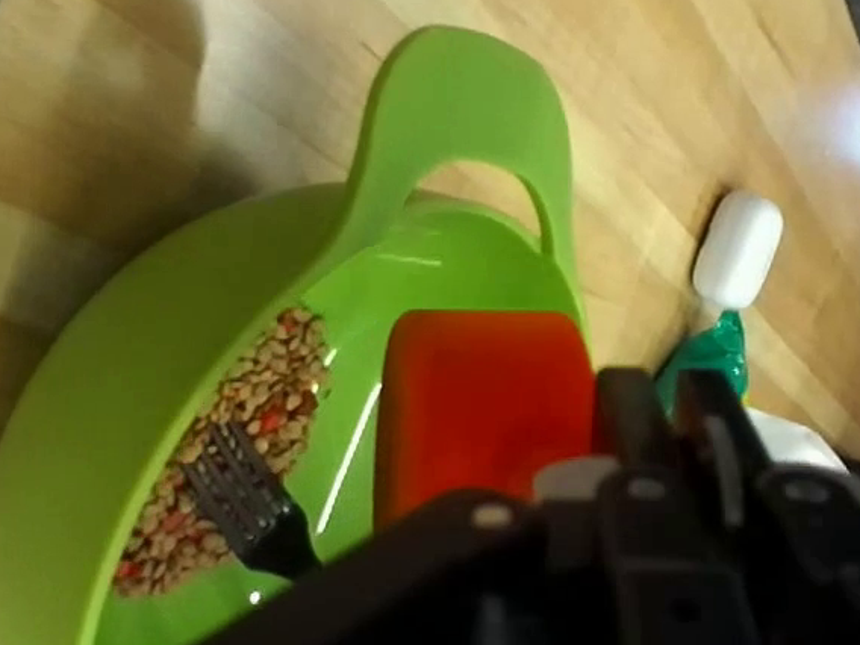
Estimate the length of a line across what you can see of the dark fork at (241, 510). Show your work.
True size ~ 2.4 cm
Edge pixels: (217, 529), (283, 480)
Apparent size = sqrt((283 - 217)**2 + (529 - 480)**2) = 82 px
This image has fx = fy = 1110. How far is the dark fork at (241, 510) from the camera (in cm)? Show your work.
Depth = focal length * true size / apparent size = 1110 * 2.4 / 82 = 32.5 cm
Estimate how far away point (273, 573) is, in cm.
34.0
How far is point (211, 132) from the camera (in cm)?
30.9
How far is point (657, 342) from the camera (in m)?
0.590
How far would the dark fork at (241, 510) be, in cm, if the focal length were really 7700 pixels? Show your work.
Depth = focal length * true size / apparent size = 7700 * 2.4 / 82 = 225.4 cm
